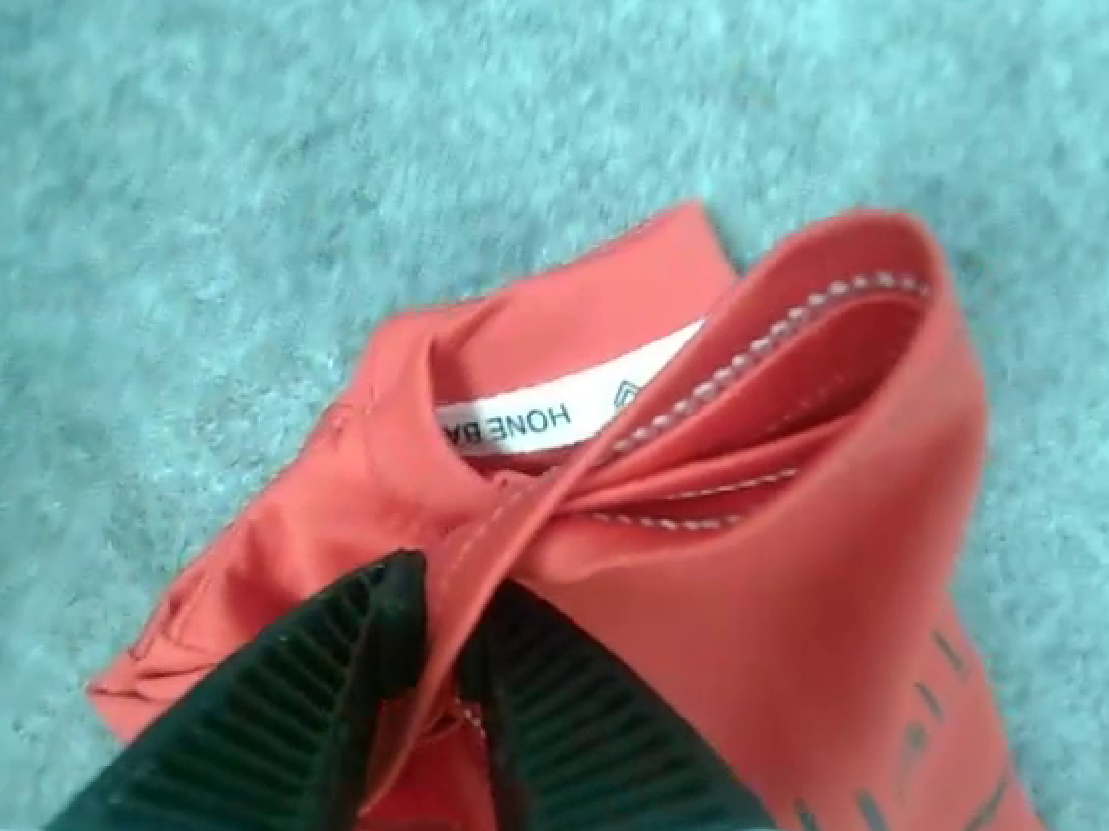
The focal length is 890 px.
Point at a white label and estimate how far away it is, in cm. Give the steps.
Location: (541, 417)
Edge pixels: (572, 374), (592, 436)
Size in the image = √((592 - 572)² + (436 - 374)²) = 65 px
Physical size ≈ 1.0 cm
Depth = focal length · physical size / size in the image = 890 · 1.0 / 65 = 13.7 cm
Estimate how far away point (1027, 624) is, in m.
0.170
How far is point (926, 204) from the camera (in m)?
0.149
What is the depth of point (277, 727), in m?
0.094
